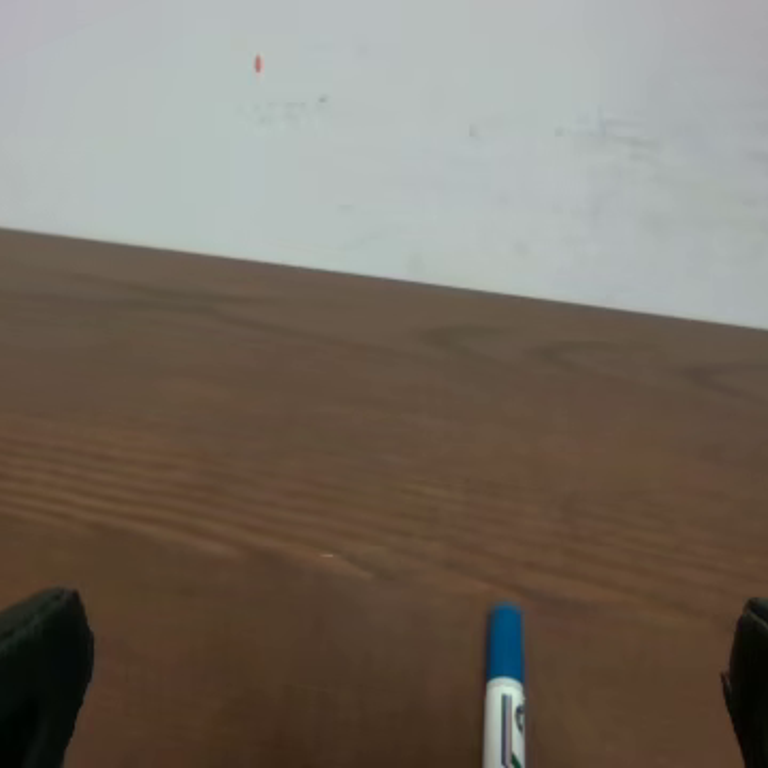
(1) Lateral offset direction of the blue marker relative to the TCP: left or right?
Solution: right
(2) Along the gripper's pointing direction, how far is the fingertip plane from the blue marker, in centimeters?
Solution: 10.8 centimeters
